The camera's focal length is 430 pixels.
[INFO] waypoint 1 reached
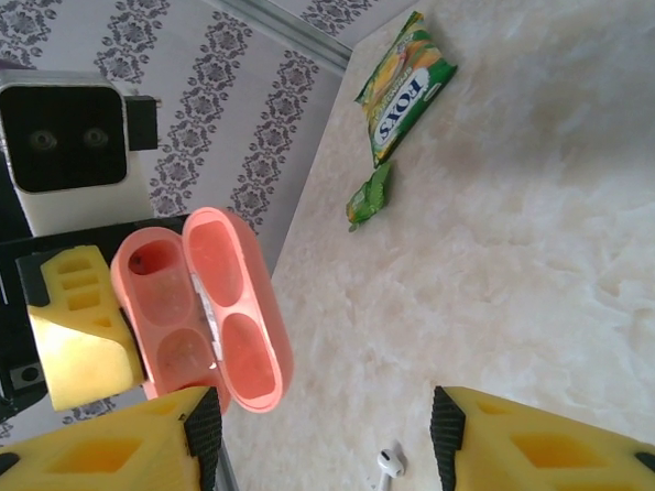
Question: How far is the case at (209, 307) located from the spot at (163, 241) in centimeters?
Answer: 2.5 cm

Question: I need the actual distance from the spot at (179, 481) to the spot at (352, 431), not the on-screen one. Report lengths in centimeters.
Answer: 35.6 cm

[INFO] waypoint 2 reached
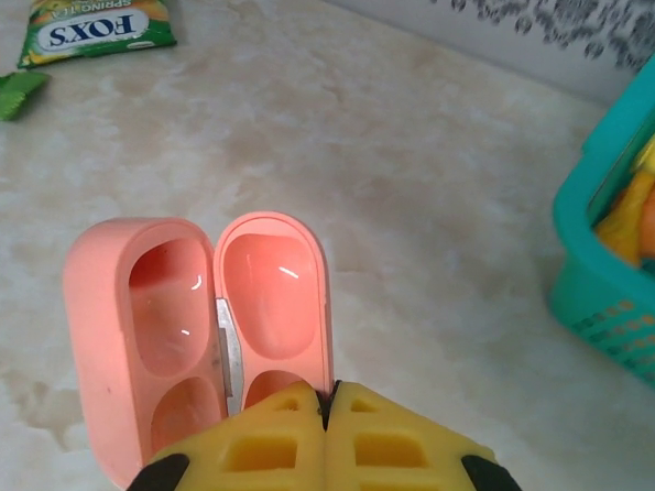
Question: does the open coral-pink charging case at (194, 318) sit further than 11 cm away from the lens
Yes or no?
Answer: No

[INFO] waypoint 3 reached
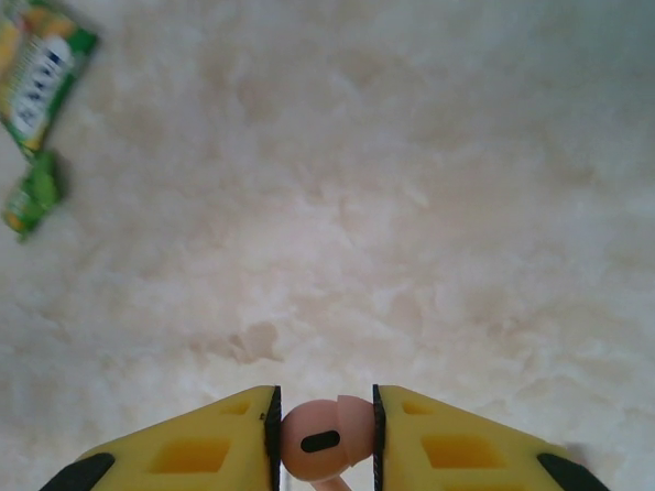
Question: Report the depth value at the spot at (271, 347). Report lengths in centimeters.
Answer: 28.8 cm

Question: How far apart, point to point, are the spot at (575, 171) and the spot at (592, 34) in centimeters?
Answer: 7.4 cm

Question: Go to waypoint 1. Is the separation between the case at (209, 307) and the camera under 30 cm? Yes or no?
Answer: Yes

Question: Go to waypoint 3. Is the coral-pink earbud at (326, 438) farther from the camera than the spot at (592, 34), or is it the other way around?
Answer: The spot at (592, 34)

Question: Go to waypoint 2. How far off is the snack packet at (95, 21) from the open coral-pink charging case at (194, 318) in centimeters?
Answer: 41.9 cm

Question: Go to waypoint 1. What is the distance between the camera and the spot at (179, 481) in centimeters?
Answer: 7.1 cm

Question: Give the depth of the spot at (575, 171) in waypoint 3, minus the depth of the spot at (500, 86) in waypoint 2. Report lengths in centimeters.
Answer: -16.3 cm

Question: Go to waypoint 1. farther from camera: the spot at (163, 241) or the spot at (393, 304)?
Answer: The spot at (393, 304)

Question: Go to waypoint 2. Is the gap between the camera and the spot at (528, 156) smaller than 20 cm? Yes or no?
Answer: No

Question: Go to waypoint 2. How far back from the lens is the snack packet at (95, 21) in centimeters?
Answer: 38.9 cm

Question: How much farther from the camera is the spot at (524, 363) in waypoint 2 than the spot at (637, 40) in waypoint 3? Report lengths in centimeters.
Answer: 4.1 cm

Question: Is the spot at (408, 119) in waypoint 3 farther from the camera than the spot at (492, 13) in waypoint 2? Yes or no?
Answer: No

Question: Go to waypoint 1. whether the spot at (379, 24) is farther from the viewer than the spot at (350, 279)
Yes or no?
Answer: Yes

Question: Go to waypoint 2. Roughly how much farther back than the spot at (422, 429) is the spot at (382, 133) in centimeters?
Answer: 28.5 cm

